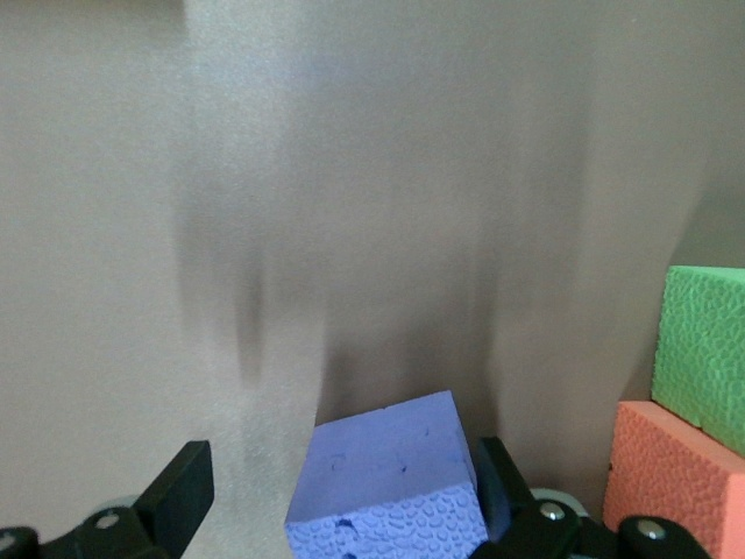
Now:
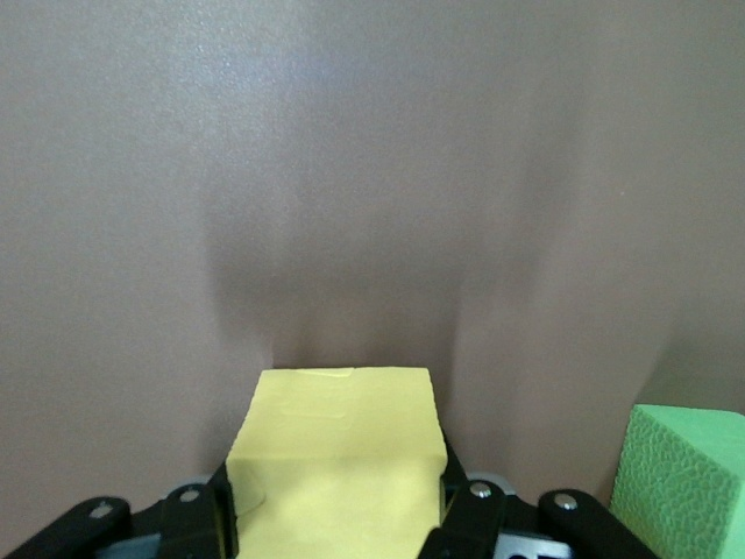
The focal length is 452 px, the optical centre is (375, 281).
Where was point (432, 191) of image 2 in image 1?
[418, 32]
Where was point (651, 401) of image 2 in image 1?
[688, 261]
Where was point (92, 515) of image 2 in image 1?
on the gripper
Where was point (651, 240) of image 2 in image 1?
[671, 72]
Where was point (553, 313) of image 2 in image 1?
[566, 164]
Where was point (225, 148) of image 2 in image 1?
[193, 0]
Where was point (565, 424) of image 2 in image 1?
[592, 292]
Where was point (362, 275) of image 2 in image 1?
[351, 131]
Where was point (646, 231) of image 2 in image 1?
[665, 62]
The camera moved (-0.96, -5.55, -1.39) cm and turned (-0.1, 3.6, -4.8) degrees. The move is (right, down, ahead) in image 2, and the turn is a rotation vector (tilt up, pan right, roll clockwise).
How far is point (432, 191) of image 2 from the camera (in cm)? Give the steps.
Match in image 1: (418, 32)
Lens distortion: small
Corrected for the turn = (418, 32) rotated by (0.1, -3.6, 4.8) degrees = (410, 36)
Parallax in y = 36 - 191 = -155 px
Pixels from centre = 36 - 281 = -245 px
Depth = (focal length * move down - pixels from centre * move ahead) / parallax = (452 * (-5.55) - (-245) * (-1.39)) / (-155) = (-2508.6 - 340.55) / (-155) = -2849.15 / (-155) = 18.4 cm
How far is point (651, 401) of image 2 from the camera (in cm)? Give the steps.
Match in image 1: (688, 261)
Lens distortion: small
Corrected for the turn = (688, 261) rotated by (0.1, -3.6, 4.8) degrees = (648, 285)
Parallax in y = 285 - 401 = -116 px
Pixels from centre = 285 - 281 = 4 px
Depth = (focal length * move down - pixels from centre * move ahead) / parallax = (452 * (-5.55) - 4 * (-1.39)) / (-116) = (-2508.6 - (-5.56)) / (-116) = -2503.04 / (-116) = 21.6 cm
